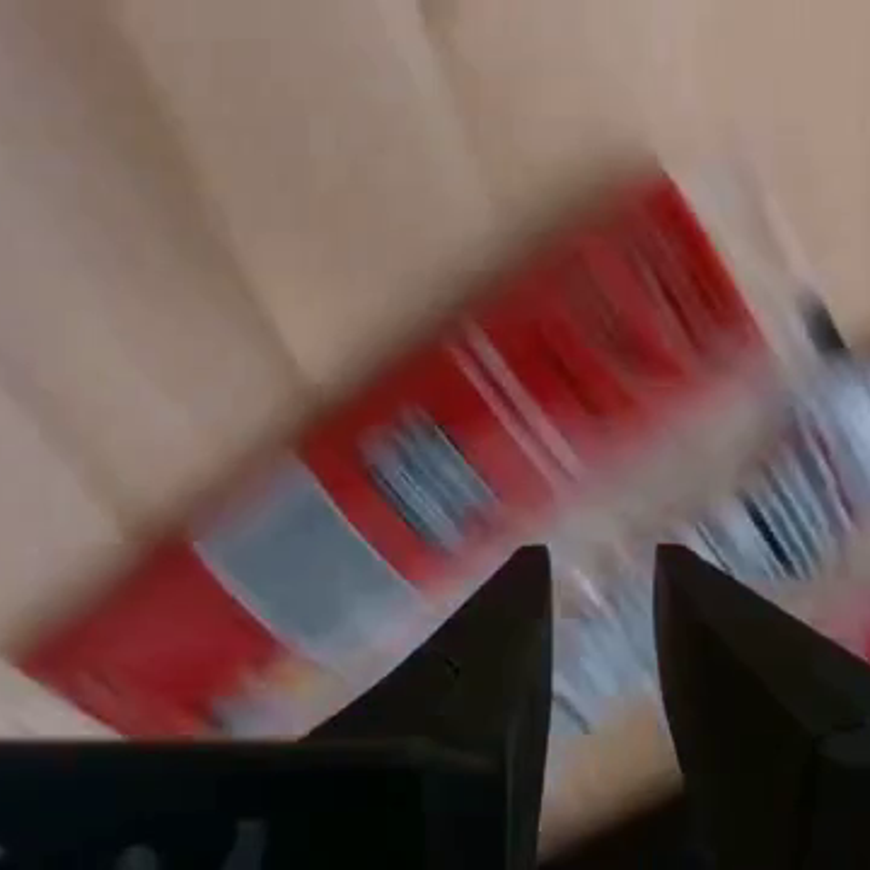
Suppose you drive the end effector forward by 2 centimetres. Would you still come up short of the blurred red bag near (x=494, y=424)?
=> Yes.
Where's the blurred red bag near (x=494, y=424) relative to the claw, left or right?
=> left
